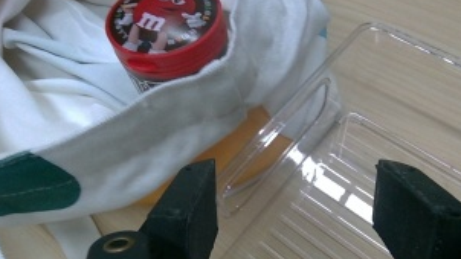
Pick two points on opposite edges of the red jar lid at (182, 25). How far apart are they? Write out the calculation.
Real span ~ 6.0 cm
Endpoints: (112, 45), (222, 14)
Apparent span = sqrt((222 - 112)**2 + (45 - 14)**2) = 114 px
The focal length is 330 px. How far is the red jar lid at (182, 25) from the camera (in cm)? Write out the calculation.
Distance = focal length * real span / apparent span = 330 * 6.0 / 114 = 17.4 cm
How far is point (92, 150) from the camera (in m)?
0.12
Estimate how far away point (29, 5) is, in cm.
28.3
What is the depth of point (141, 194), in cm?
14.5
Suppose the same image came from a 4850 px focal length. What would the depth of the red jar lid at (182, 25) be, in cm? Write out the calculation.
Distance = focal length * real span / apparent span = 4850 * 6.0 / 114 = 255.3 cm
